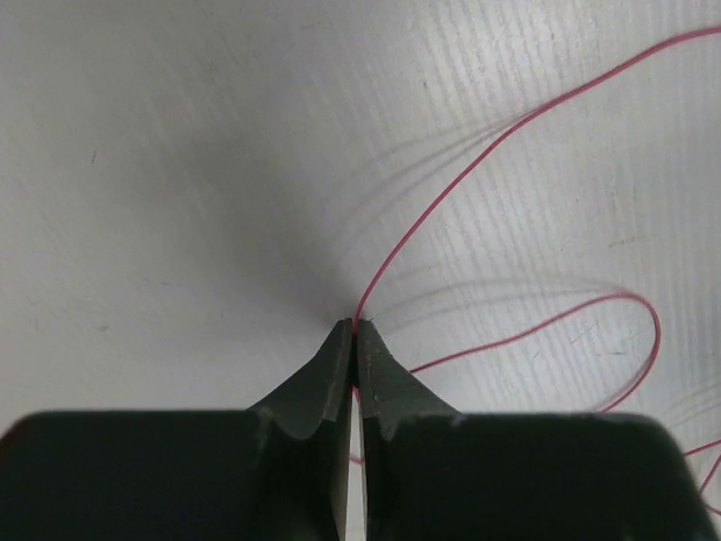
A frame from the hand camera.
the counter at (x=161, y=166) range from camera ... 13 cm
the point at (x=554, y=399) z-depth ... 16 cm
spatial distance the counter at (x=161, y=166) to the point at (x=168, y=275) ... 3 cm
